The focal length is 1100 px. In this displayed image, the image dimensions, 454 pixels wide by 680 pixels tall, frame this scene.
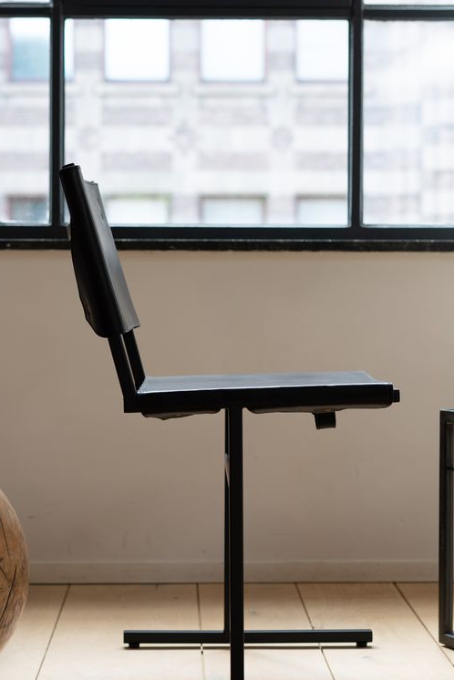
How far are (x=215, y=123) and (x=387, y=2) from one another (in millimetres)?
560

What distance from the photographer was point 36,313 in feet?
9.03

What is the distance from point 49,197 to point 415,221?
38.2 inches

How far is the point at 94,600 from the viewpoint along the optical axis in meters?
2.60

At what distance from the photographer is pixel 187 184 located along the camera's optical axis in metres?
2.89

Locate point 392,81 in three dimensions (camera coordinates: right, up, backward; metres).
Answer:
(0.44, 0.69, -2.91)

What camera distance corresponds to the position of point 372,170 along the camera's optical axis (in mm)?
2923

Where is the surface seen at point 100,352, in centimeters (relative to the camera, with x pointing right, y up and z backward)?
(-32, -3, -276)

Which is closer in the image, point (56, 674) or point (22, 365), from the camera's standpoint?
point (56, 674)

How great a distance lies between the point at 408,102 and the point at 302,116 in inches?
11.3

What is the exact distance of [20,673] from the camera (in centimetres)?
208

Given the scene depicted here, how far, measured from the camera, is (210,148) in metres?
2.89

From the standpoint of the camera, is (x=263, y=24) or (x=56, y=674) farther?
(x=263, y=24)

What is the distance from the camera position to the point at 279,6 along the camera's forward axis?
9.41 ft

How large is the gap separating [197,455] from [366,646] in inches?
28.0

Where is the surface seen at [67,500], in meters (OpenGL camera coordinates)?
(-0.40, -0.40, -2.77)

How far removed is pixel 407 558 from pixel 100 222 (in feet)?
4.35

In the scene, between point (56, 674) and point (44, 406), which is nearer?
point (56, 674)

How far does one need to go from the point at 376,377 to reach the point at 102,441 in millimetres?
712

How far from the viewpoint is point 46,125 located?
9.37ft

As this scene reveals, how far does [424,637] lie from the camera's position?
7.65ft
